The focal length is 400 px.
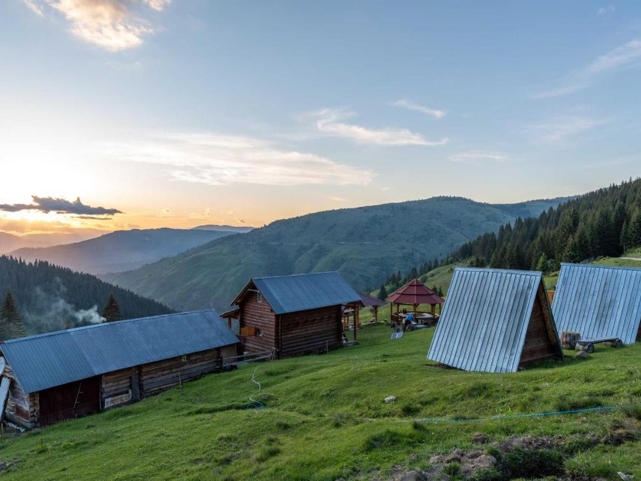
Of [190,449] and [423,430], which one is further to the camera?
[190,449]

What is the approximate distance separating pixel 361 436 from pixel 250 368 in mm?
22934

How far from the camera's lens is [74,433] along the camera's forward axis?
2290 cm

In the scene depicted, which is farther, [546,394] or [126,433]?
[126,433]

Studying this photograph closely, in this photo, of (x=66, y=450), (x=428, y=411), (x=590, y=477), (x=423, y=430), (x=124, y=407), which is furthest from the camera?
(x=124, y=407)

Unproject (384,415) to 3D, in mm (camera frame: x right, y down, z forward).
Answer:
(2621, 7256, 16461)

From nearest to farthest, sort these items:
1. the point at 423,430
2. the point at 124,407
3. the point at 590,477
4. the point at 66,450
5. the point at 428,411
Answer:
the point at 590,477
the point at 423,430
the point at 428,411
the point at 66,450
the point at 124,407

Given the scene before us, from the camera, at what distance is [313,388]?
22091mm

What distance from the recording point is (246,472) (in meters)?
12.7

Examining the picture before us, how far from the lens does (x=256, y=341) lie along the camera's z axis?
41051mm

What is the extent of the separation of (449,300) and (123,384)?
25.4m

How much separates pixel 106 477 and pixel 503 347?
18.3 metres

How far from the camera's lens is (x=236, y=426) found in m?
17.4

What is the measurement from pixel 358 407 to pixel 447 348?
7094mm

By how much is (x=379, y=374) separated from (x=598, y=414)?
1115 cm

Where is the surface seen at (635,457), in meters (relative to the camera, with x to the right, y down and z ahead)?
(7.40, 5.12, 9.52)

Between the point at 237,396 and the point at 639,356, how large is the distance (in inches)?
855

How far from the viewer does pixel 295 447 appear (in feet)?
45.8

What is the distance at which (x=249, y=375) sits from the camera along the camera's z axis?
1194 inches

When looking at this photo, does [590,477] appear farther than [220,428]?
No

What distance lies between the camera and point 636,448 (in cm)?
994

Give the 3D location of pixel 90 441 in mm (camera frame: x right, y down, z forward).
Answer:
(-11659, 10228, 19799)

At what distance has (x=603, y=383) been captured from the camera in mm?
14284
